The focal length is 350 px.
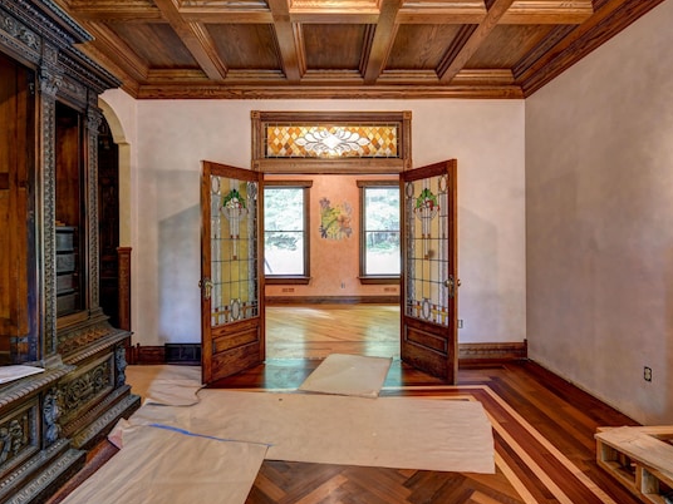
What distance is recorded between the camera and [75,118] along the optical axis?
114 inches

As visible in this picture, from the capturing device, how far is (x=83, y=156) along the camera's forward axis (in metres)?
2.88

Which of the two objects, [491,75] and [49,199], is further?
[491,75]

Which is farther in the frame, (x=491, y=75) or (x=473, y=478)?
(x=491, y=75)

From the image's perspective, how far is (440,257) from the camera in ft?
12.3

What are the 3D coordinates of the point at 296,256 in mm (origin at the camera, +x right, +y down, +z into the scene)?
(-895, 102, 8187)

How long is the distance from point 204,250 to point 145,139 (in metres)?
1.78

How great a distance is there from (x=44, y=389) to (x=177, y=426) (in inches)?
35.7

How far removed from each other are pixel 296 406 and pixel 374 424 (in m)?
0.71

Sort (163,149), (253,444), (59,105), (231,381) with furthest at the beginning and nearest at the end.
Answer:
1. (163,149)
2. (231,381)
3. (59,105)
4. (253,444)

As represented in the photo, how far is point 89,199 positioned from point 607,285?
4.26 metres

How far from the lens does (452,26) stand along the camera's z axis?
10.0ft

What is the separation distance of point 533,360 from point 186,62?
5.05m

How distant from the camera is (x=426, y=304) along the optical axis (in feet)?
12.6

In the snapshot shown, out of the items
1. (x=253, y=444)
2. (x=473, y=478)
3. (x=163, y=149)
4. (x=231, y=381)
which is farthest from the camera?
(x=163, y=149)

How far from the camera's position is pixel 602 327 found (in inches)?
112

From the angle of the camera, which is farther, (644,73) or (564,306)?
(564,306)

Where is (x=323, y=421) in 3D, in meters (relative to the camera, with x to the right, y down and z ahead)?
(-0.10, 1.32, 2.71)

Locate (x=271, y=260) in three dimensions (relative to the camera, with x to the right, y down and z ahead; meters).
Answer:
(-1.48, 0.19, 8.22)

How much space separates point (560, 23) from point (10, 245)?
427 centimetres

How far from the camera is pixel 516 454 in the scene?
219cm

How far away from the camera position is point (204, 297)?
11.3 ft

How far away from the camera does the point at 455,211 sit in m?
3.37
